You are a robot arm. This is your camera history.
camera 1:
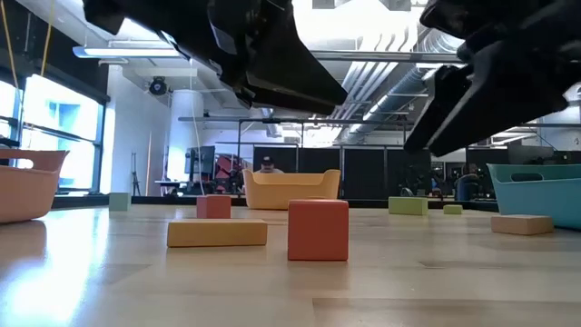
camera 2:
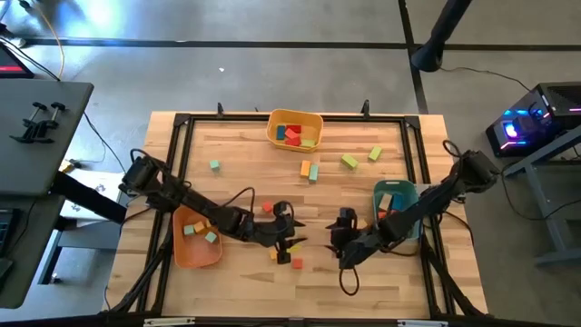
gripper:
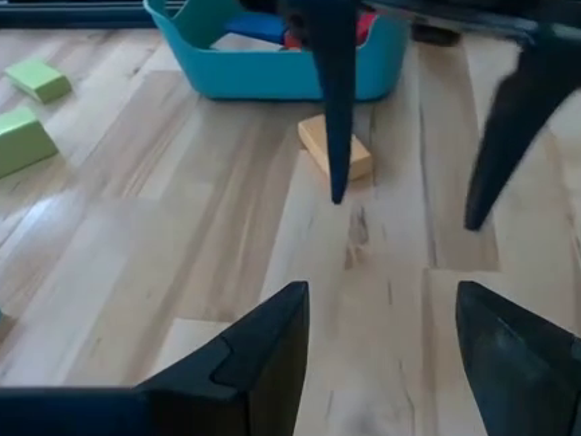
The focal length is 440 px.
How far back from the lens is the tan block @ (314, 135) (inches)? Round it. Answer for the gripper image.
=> 12 inches
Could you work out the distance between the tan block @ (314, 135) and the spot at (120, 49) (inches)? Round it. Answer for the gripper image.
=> 11 inches
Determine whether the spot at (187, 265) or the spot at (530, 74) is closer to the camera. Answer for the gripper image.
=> the spot at (530, 74)
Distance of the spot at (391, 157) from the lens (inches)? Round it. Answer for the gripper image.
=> 12 inches
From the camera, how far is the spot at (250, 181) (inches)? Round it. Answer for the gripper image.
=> 12 inches
